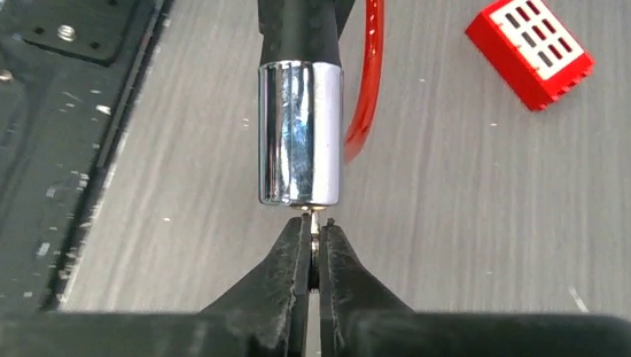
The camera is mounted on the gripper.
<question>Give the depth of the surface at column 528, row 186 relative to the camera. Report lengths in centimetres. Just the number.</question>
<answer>41.7</answer>
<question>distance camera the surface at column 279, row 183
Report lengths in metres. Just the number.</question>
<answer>0.132</answer>
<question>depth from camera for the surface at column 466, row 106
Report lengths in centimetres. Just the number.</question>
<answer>42.9</answer>
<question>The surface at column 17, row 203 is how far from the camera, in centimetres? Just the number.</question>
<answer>33.4</answer>
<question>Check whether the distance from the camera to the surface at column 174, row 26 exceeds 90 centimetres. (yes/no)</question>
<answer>no</answer>
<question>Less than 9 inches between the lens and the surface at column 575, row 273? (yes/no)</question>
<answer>no</answer>
